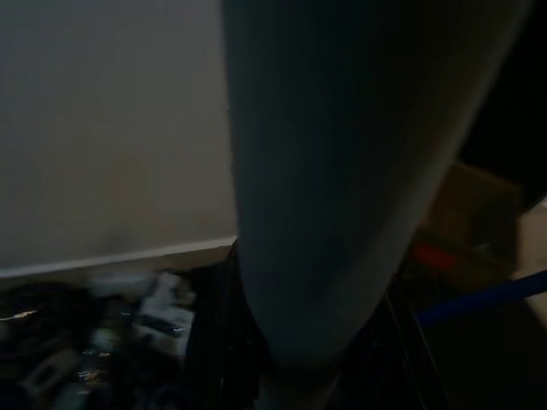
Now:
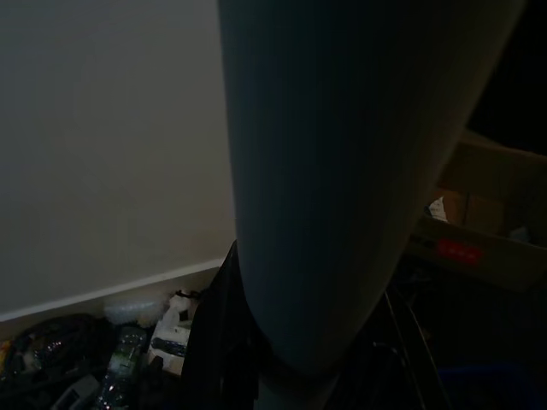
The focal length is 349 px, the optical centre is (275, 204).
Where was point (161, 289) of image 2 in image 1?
[150, 265]
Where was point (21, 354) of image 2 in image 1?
out of view
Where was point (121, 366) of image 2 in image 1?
[107, 340]
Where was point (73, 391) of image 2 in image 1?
[48, 365]
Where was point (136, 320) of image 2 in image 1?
[121, 294]
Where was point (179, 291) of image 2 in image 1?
[168, 269]
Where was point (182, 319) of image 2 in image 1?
[172, 298]
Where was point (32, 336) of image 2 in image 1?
[2, 302]
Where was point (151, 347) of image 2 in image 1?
[139, 323]
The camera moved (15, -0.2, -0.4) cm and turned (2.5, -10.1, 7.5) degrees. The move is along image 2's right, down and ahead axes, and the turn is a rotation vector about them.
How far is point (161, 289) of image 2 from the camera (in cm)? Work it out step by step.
Match in image 1: (150, 265)
Lens distortion: small
Corrected for the turn = (150, 265) rotated by (-2.5, 10.1, -7.5) degrees = (224, 289)
Parallax in x = 224 − 161 = 63 px
Pixels from centre = 224 − 275 = -51 px
Depth = (focal length × move right − pixels from centre × move ahead) ÷ parallax = (349 × 15 − (-51) × (-0.4)) ÷ 63 = (5235 − 20.4) ÷ 63 = 5214.6 ÷ 63 = 82.8 cm
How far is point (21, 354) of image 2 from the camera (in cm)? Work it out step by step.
Match in image 1: out of view, so can't triangulate
Depth ≈ 73.9 cm
